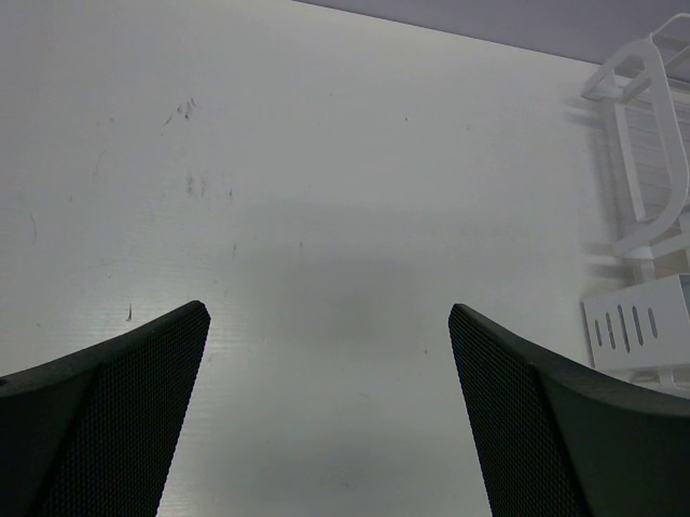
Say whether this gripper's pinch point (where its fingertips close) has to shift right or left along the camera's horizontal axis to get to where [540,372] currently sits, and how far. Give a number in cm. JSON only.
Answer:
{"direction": "right", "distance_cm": 4.6}

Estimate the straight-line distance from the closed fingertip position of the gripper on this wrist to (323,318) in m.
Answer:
0.26

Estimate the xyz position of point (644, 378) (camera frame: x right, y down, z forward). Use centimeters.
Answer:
(34.1, 13.3, 47.3)

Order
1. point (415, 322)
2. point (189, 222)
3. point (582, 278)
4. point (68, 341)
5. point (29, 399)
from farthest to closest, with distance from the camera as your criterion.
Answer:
point (582, 278)
point (415, 322)
point (189, 222)
point (68, 341)
point (29, 399)

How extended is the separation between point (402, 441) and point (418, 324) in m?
0.11

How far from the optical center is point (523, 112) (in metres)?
0.55

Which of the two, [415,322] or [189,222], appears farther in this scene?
[415,322]

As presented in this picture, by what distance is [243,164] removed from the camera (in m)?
0.43

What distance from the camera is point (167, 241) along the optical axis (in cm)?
39.0

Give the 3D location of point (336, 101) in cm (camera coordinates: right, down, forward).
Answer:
(-0.7, -18.1, 47.7)

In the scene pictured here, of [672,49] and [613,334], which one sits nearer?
[613,334]

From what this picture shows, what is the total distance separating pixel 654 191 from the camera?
565mm

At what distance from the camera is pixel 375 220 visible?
44.9 centimetres

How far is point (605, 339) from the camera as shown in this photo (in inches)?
17.58

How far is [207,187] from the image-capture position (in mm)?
413

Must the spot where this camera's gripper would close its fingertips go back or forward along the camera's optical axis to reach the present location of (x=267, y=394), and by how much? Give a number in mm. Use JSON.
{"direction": "forward", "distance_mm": 226}

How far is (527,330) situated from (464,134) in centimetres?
24.2

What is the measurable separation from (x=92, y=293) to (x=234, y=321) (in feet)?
0.41

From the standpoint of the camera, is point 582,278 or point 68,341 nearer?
point 68,341

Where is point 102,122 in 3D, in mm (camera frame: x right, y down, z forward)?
(-233, -135, 404)

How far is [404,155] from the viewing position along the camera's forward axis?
48.1 centimetres

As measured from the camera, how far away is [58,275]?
1.180ft

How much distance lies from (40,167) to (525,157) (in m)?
0.53

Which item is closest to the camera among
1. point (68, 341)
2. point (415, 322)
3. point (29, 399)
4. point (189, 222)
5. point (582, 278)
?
point (29, 399)

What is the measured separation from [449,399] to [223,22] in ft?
1.55

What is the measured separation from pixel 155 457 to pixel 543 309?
17.91 inches

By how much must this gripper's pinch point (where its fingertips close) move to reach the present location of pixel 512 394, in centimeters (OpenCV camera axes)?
(4.4, 1.2, -5.5)
